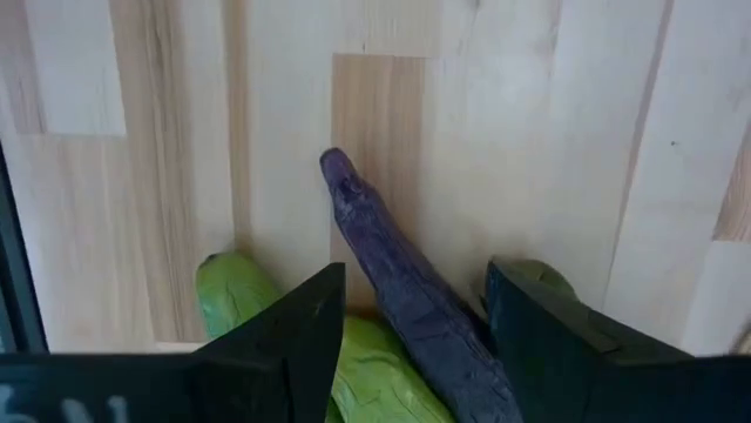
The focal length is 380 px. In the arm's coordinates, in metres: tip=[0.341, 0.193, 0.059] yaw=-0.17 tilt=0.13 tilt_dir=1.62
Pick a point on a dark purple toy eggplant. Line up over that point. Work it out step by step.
Dark purple toy eggplant: pixel (404, 293)
Spot straight below the gripper: (408, 223)
Error right in the image ≈ -0.002 m
Error up in the image ≈ -0.022 m
Image right, in the arm's axes = (cos(yaw), sin(yaw)) = (cos(-0.17), sin(-0.17)) = (0.986, -0.169)
Image up, in the arm's axes = (-sin(yaw), cos(yaw)) = (0.169, 0.986)
Move = error right · image right + error up · image up = -0.002 · (0.986, -0.169) + (-0.022) · (0.169, 0.986) = (-0.006, -0.021) m
New position = tip + move = (0.341, 0.193) + (-0.006, -0.021) = (0.335, 0.172) m
Distance to move = √((-0.006)² + (-0.021)²) = 0.022 m
Lined up already (within 0.02 m)? 0.022 ≥ 0.02, so no
